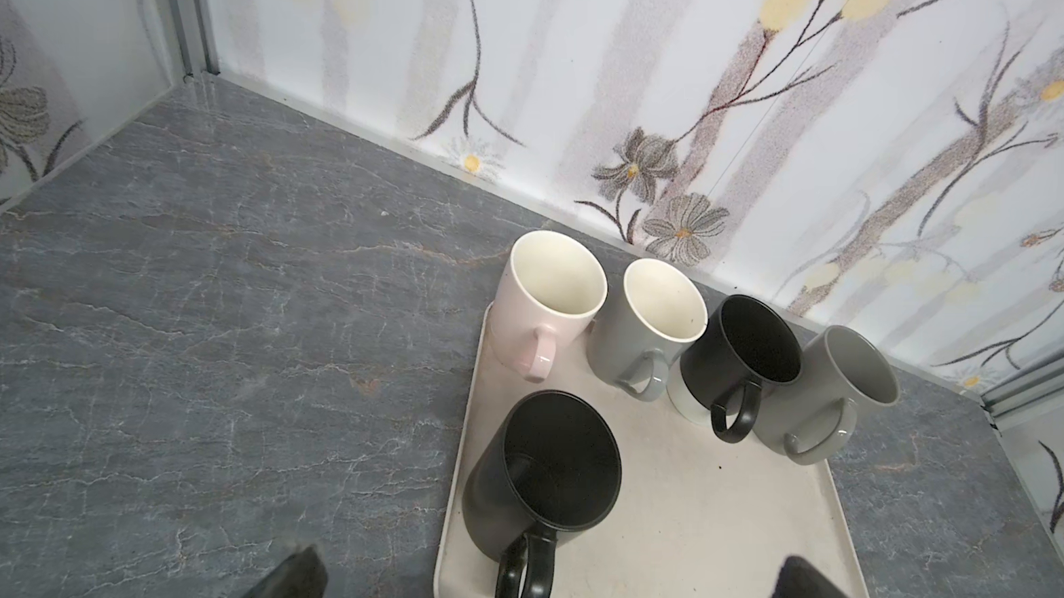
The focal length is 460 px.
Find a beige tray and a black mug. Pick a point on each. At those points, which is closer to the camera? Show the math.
Beige tray: pixel (665, 580), depth: about 34.6 cm
Black mug: pixel (760, 347), depth: about 42.5 cm
Depths: 34.6 < 42.5
Closer: beige tray
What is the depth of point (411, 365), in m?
0.372
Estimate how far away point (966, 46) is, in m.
0.421
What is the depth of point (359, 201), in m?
0.451
